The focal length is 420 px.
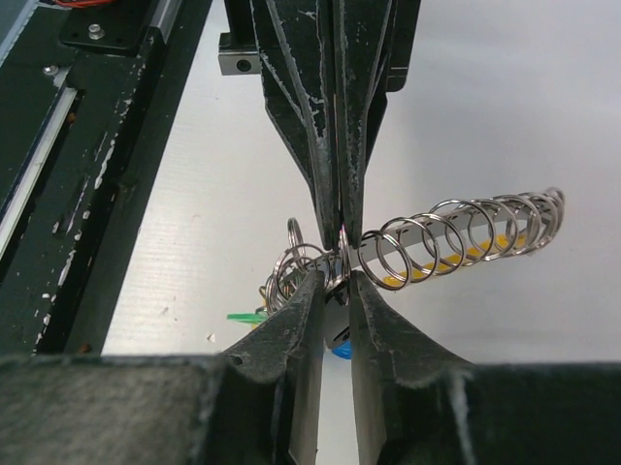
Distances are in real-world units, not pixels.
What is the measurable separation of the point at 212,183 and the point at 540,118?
30.9 centimetres

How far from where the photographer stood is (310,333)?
3.58 inches

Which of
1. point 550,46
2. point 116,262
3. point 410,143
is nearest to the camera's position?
point 116,262

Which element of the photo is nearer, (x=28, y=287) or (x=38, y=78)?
(x=28, y=287)

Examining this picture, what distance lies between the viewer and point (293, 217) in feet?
1.096

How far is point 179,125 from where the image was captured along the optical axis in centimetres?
37.0

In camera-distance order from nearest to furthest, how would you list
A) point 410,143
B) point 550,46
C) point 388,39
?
1. point 388,39
2. point 410,143
3. point 550,46

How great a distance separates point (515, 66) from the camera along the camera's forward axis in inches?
16.11

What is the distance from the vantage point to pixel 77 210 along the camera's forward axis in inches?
13.06

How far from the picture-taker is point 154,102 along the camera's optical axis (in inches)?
15.61

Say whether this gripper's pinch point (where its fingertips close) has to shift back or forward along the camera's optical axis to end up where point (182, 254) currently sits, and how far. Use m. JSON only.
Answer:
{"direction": "forward", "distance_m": 0.171}

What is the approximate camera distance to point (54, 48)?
39.7 centimetres

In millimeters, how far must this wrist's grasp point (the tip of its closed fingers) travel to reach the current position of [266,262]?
174

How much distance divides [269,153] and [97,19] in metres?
0.220

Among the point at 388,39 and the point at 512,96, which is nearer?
the point at 388,39

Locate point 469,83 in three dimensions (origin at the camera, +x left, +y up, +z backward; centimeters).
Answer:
(-15.6, 14.6, -39.8)

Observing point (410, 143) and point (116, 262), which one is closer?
point (116, 262)

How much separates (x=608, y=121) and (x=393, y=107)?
0.697ft

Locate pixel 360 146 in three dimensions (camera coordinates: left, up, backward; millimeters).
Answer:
(-15, 26, -127)

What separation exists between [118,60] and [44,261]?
198 millimetres

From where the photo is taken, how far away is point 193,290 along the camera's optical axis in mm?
309

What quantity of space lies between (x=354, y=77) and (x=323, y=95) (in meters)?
0.011

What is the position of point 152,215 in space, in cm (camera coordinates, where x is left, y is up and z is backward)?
(12.2, 1.3, -33.4)

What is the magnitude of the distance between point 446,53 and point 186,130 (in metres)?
0.266

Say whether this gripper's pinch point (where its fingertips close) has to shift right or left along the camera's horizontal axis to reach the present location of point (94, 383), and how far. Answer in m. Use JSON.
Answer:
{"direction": "left", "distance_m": 0.026}

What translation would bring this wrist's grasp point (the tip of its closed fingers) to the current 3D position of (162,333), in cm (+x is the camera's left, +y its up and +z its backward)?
(11.1, -5.3, -14.7)

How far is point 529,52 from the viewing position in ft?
1.370
